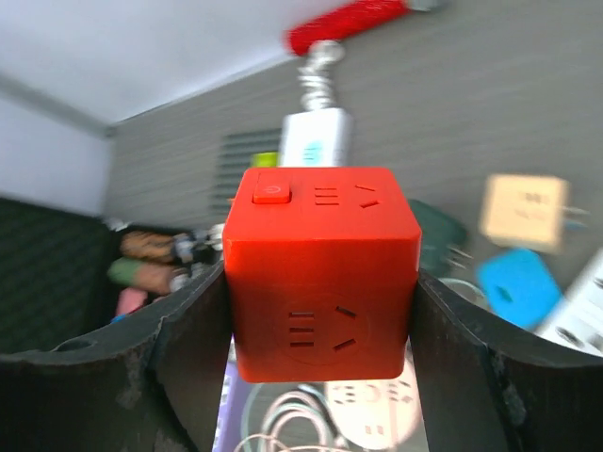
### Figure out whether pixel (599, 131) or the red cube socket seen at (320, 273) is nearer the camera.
The red cube socket seen at (320, 273).

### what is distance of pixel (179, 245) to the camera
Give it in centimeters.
61.1 cm.

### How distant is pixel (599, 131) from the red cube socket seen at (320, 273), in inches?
14.7 in.

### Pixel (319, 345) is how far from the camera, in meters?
0.133 m.

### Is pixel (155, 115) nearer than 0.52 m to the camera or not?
No.

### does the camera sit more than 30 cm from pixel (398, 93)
Yes.

